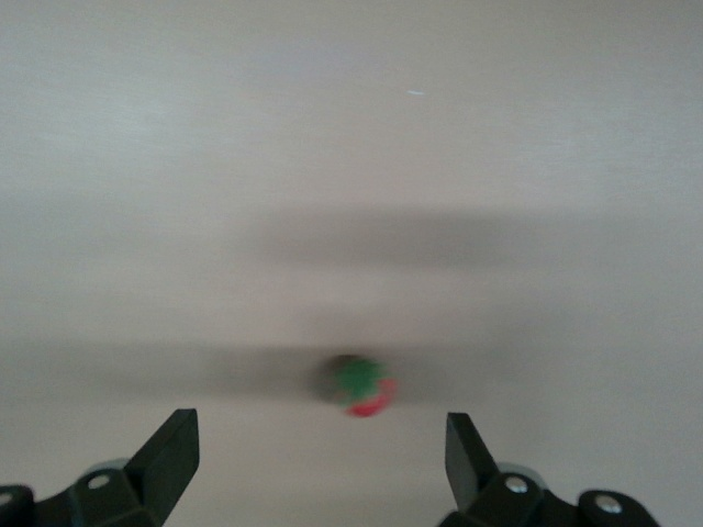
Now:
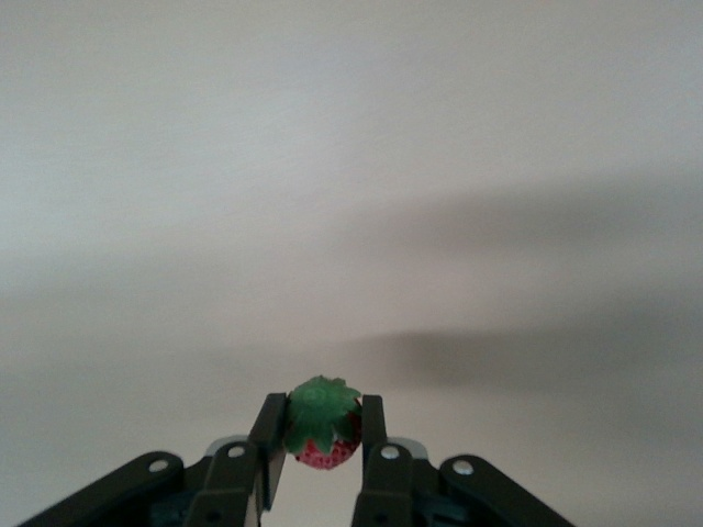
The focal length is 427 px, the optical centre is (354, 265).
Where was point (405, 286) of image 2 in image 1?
[103, 336]
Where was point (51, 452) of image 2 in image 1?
out of view
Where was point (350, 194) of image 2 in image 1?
[51, 239]
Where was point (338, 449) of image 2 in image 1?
moved
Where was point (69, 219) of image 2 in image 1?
out of view
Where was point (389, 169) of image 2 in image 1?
[93, 221]
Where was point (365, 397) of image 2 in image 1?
on the gripper
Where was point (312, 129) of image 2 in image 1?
[12, 165]
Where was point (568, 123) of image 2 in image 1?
[264, 212]
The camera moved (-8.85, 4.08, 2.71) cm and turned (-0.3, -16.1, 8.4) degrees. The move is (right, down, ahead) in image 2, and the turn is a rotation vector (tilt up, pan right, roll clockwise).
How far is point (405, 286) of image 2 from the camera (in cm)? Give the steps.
Match in image 1: (103, 336)
Lens distortion: small
Without the rotation = (103, 336) rotated by (0.3, 16.1, -8.4) degrees = (256, 350)
Shift in x = 256 - 405 = -149 px
Pixels from centre = 256 - 354 = -98 px
Depth = (focal length * move right - pixels from centre * move ahead) / shift = (427 * (-8.85) - (-98) * 2.71) / (-149) = (-3778.95 - (-265.58)) / (-149) = -3513.37 / (-149) = 23.6 cm
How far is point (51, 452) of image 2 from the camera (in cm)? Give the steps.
Match in image 1: out of view, so can't triangulate
Depth: about 30.1 cm
